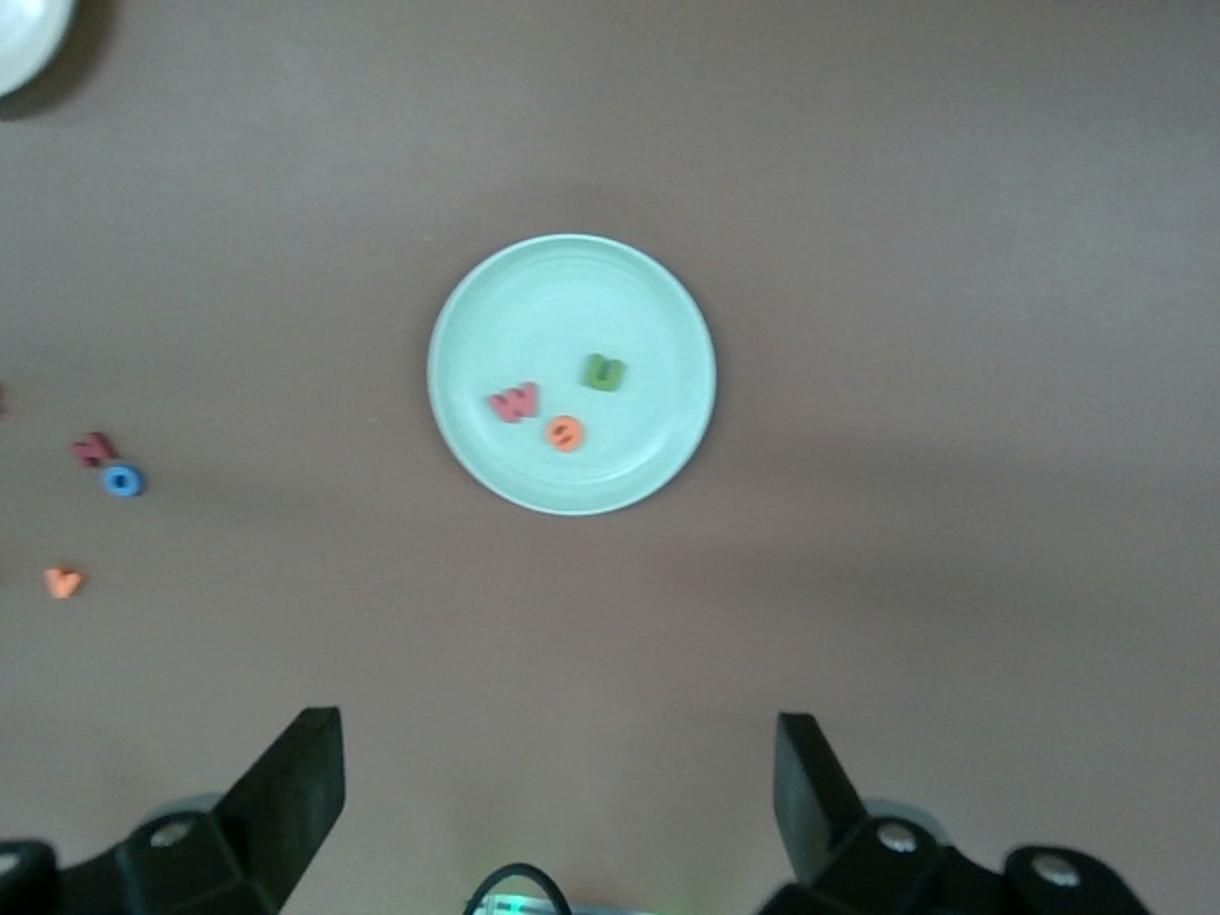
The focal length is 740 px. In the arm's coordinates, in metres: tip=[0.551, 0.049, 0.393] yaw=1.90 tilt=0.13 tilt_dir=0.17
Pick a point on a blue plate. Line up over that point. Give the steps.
Blue plate: pixel (548, 304)
Where the gripper would land: (605, 413)
Gap right in the image ≈ -0.041 m
Gap up in the image ≈ 0.079 m
Image right, in the arm's axes = (cos(yaw), sin(yaw)) = (cos(1.90), sin(1.90)) = (-0.323, 0.946)
Image up, in the arm's axes = (-sin(yaw), cos(yaw)) = (-0.946, -0.323)
Move = gap right × image right + gap up × image up = -0.041 × (-0.323, 0.946) + 0.079 × (-0.946, -0.323) = (-0.061, -0.064) m
New position = tip + move = (0.551, 0.049) + (-0.061, -0.064) = (0.490, -0.015) m
Length of the move = √((-0.061)² + (-0.064)²) = 0.088 m
Lined up already (within 0.02 m)? 0.088 ≥ 0.02, so no
